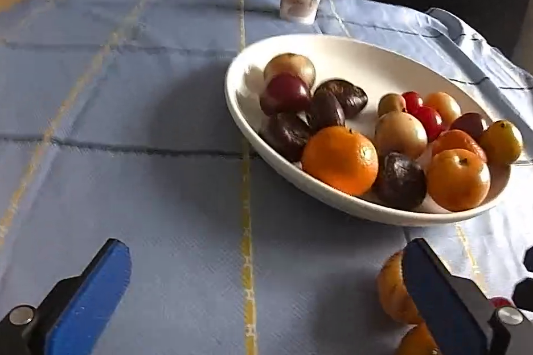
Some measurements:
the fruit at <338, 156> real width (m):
0.046
